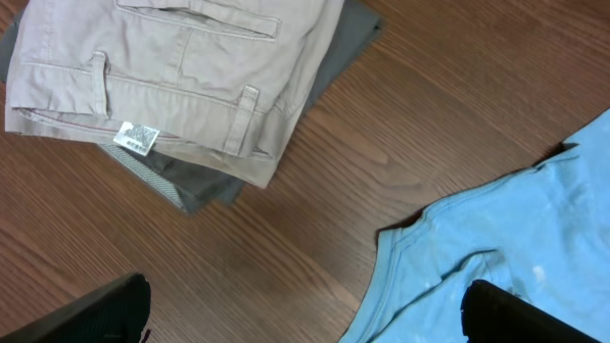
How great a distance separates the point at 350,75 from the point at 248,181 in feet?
0.484

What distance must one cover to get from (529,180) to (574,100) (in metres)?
0.096

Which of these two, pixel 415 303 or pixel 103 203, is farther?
pixel 103 203

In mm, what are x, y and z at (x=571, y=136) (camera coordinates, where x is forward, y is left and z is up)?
(315, -258, 34)

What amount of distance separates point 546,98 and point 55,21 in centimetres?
45.6

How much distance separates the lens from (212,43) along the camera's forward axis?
0.896 feet

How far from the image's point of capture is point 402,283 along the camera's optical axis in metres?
0.302

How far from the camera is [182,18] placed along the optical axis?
281 mm

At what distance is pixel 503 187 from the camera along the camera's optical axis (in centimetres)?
30.9

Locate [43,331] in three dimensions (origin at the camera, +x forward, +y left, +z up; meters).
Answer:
(0.061, 0.048, -0.030)

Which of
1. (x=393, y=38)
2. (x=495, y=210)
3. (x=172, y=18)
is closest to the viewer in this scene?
(x=172, y=18)

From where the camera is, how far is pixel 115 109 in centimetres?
28.9

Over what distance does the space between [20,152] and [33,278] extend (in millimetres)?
124

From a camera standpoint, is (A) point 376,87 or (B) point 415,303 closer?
(B) point 415,303

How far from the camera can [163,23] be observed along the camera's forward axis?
281 mm

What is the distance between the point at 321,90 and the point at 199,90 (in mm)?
114

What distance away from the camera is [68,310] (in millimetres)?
69

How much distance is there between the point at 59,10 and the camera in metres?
0.285

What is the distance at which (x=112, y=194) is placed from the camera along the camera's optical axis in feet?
1.061

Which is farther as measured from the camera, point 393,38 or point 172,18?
point 393,38

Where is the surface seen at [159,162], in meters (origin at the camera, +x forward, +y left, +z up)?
(0.292, 0.127, 0.008)

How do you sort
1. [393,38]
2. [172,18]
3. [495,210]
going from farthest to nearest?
[393,38] > [495,210] > [172,18]

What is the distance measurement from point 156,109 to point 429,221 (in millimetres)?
262
